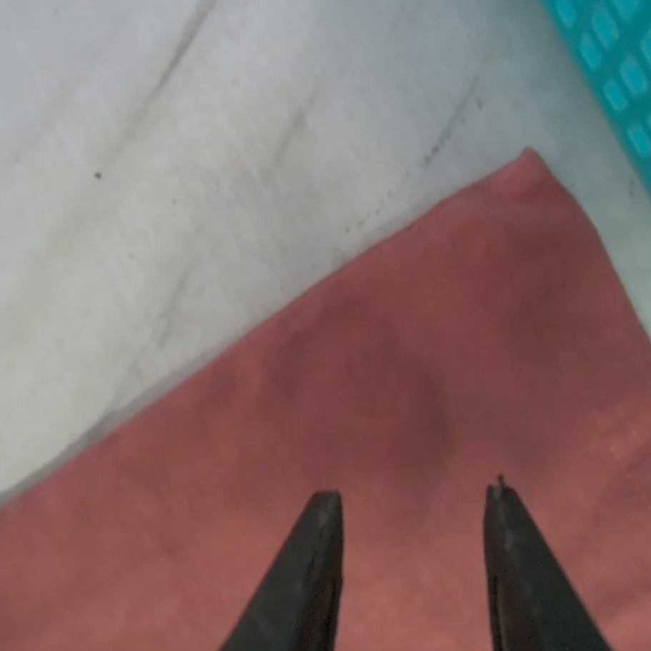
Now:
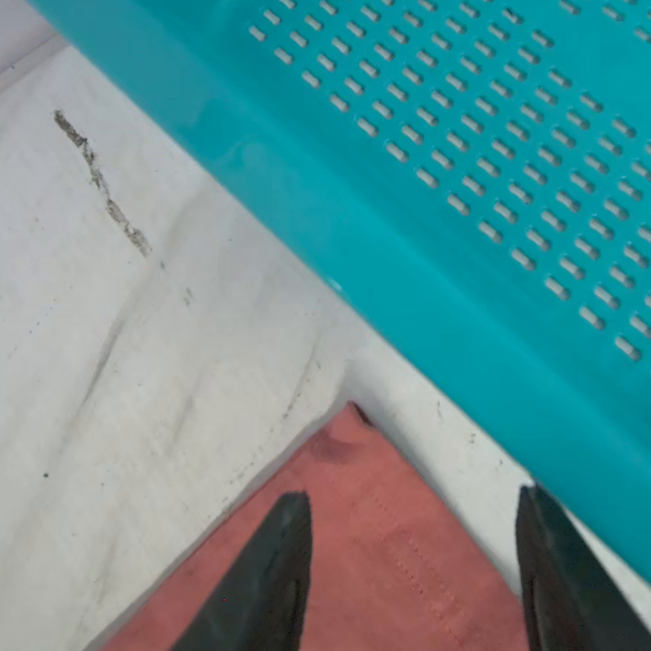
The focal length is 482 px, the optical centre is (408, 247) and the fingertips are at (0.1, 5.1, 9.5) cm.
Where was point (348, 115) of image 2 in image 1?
out of view
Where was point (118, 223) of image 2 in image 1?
out of view
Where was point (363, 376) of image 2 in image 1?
[536, 130]
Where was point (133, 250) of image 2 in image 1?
out of view
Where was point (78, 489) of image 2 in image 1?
[142, 200]
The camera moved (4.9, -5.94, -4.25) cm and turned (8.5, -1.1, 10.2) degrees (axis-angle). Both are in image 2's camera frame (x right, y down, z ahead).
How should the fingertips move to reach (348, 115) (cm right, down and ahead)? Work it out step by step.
Match in image 1: out of view, so can't triangulate
Estimated depth ≈ 18.8 cm
Right of the camera ≈ -2.4 cm
Down from the camera ≈ -4.8 cm
From the fingertips = (right, down, depth) − fingertips = (-2.4, -4.8, 18.8) − (0.1, 5.1, 9.5) = (-2.5, -9.9, 9.3) cm
Between the fingers? no
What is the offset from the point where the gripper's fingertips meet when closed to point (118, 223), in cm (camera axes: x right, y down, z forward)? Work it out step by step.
Match in image 1: out of view, so can't triangulate
Estimated depth ≈ 18.8 cm
Right of the camera = (x − centre x) × depth ÷ focal length = (118 − 408) × 18.8 ÷ 482 = -11.3 cm
Down from the camera = (y − centre y) × depth ÷ focal length = (223 − 247) × 18.8 ÷ 482 = -0.9 cm
From the fingertips = (right, down, depth) − fingertips = (-11.3, -0.9, 18.8) − (0.1, 5.1, 9.5) = (-11.4, -6.0, 9.3) cm
Between the fingers? no
